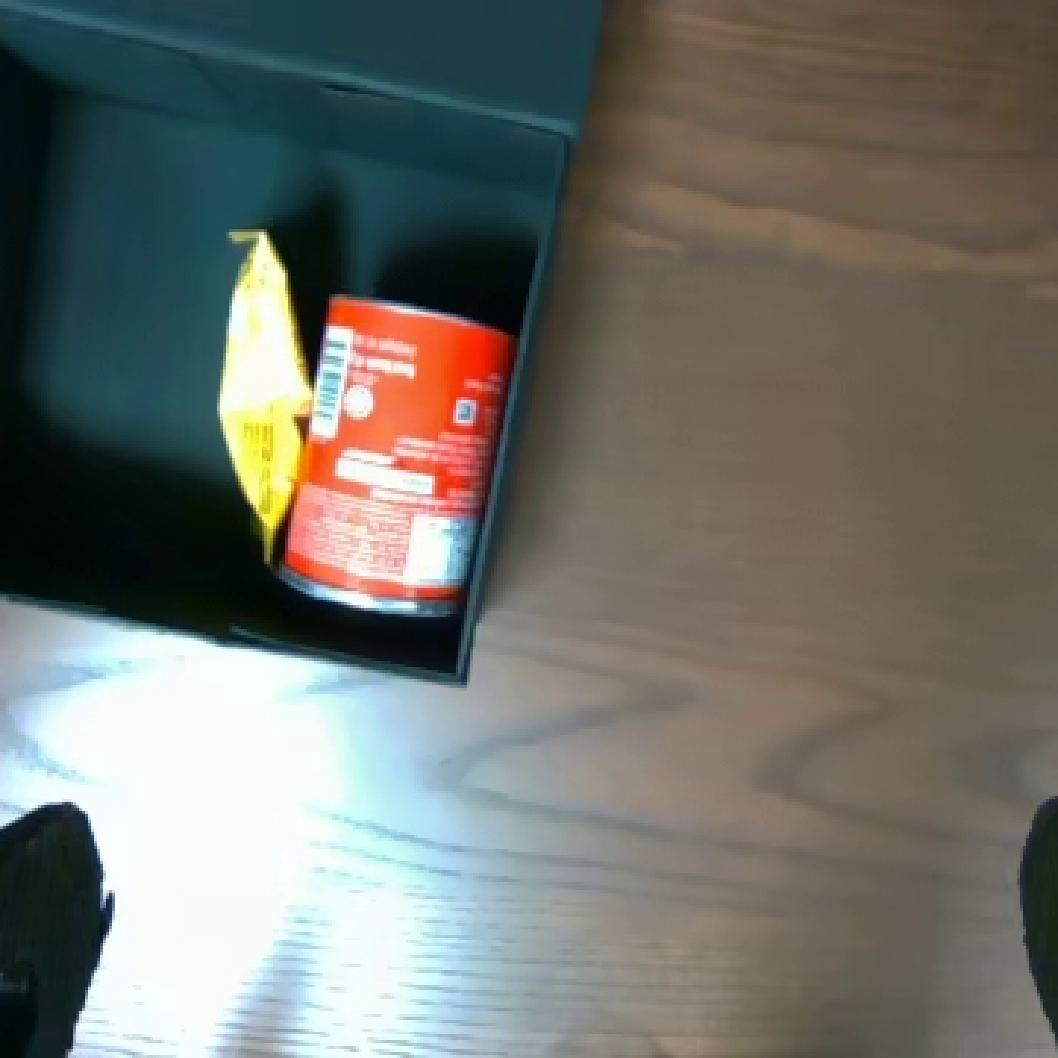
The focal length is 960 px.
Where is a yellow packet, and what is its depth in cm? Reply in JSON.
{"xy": [265, 407], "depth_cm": 33.9}
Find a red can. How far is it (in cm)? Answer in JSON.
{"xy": [415, 365], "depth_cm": 31.1}
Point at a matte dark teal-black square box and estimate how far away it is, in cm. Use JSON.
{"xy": [154, 127], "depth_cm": 36.2}
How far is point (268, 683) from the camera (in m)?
0.397
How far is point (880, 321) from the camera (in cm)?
38.5
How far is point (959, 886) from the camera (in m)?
0.421
